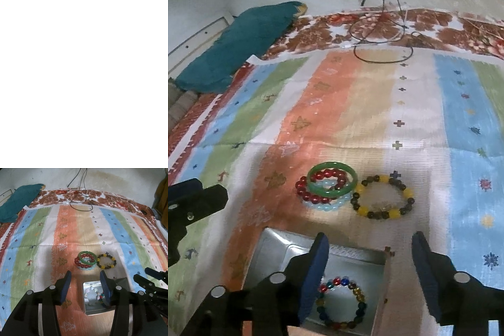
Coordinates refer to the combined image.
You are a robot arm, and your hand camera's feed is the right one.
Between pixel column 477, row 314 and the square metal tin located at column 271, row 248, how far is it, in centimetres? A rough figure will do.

23 centimetres

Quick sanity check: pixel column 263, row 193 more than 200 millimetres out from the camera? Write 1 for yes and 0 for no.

1

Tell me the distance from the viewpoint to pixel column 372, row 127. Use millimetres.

367 millimetres

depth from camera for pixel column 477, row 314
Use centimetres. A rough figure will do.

4 centimetres

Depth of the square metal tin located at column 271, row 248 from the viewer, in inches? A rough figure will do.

9 inches

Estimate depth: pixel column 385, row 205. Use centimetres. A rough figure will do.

27 centimetres

